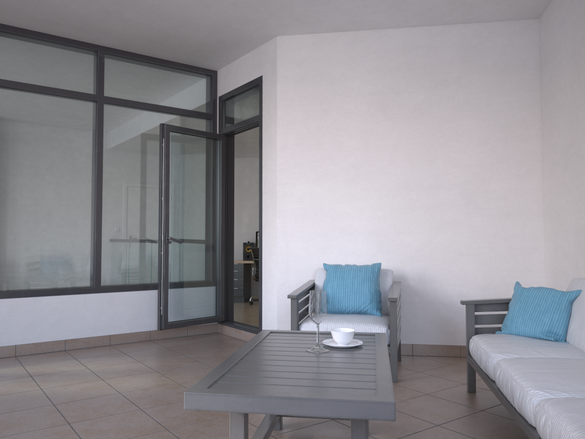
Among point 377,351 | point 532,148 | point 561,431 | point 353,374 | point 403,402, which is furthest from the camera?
point 532,148

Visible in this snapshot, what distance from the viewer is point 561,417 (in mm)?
1721

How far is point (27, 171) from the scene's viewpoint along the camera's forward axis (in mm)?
4538

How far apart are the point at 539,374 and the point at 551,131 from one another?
8.32 feet

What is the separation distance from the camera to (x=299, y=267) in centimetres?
459

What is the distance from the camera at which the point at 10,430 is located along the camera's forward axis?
8.75 ft

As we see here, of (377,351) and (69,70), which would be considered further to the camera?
(69,70)

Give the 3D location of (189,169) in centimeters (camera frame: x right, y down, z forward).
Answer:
(-106, -51, 520)

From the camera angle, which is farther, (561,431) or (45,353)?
(45,353)

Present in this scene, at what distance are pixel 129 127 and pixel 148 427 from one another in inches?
129

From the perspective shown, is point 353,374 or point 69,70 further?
point 69,70

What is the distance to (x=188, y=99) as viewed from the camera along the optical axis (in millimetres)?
5483

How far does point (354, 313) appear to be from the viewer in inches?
157

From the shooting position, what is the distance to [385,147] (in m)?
4.52

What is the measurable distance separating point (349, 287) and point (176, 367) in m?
1.50

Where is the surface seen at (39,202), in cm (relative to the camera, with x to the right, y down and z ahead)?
(-229, -15, 459)

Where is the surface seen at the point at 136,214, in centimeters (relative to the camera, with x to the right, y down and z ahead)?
(-157, -5, 511)

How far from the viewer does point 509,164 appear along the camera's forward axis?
4.34m

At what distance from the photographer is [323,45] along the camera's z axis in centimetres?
464

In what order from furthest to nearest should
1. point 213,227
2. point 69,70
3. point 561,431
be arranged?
point 213,227 → point 69,70 → point 561,431

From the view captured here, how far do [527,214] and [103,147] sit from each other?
3.93 metres

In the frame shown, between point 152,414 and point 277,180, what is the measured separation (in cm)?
238

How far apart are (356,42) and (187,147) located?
1.97 metres
